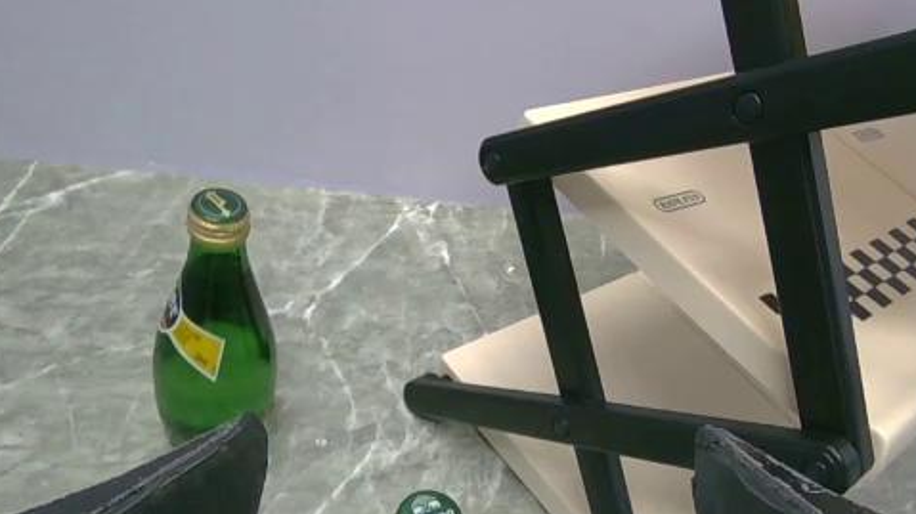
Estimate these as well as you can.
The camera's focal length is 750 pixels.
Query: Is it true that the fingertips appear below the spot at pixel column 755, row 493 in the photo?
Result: No
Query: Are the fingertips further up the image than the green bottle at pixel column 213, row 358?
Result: No
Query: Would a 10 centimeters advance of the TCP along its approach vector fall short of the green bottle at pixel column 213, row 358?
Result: Yes
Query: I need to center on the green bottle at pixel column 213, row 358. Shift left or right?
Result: left
